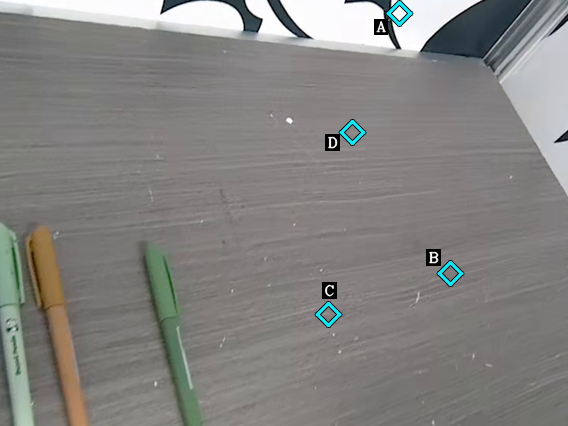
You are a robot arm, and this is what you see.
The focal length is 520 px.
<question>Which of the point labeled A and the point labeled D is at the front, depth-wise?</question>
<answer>point labeled D</answer>
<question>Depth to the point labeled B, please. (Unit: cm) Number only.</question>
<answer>53.1</answer>
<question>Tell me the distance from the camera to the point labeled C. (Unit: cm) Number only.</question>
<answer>44.0</answer>
